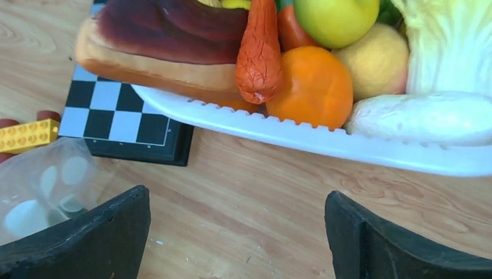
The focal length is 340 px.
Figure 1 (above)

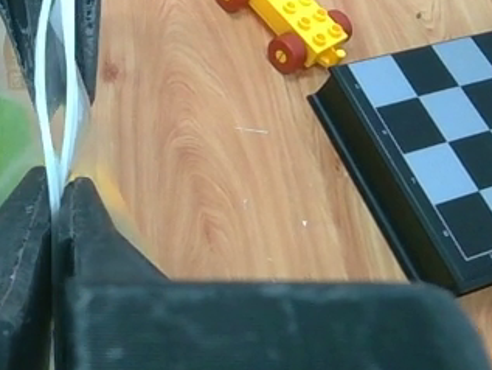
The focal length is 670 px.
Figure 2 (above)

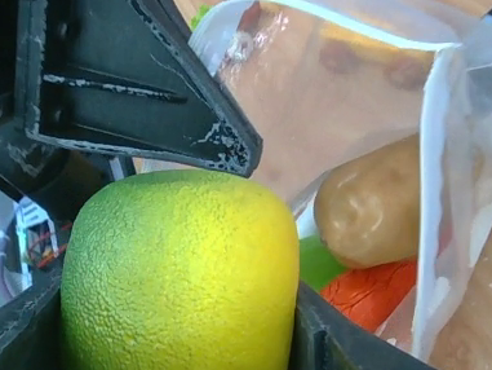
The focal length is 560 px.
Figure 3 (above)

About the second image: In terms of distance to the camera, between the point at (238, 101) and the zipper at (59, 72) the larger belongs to the point at (238, 101).
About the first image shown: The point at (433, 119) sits 9.7 inches from the camera.
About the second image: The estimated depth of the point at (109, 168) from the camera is 16.4 inches.
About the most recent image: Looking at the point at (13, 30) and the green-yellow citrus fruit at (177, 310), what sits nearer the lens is the green-yellow citrus fruit at (177, 310).
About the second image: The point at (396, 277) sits 17.9 inches from the camera.
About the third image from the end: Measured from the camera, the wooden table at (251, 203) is 14.6 inches away.
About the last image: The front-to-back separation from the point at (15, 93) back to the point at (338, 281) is 4.2 inches.
